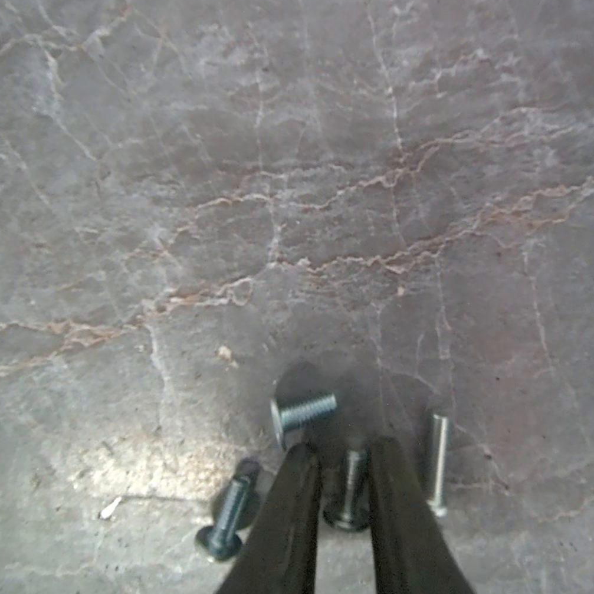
Prompt: Can you tell me the distance from the gripper's fingers to the single screw near (x=348, y=488) (cm)?
Response: 1.6 centimetres.

